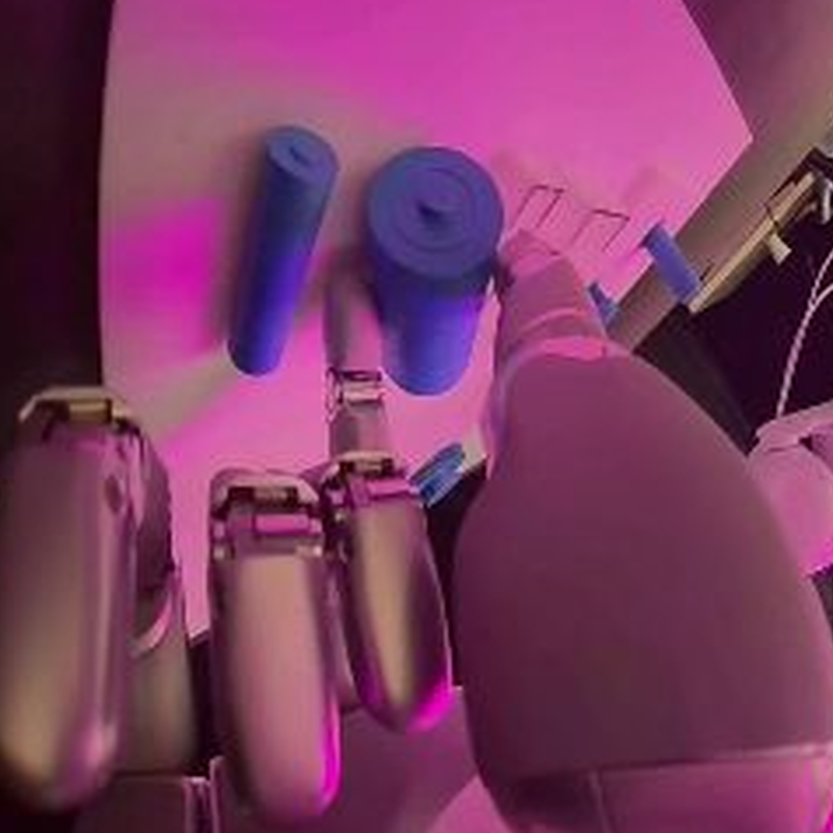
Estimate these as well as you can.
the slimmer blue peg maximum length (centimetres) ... 4.6
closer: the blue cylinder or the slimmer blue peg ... slimmer blue peg
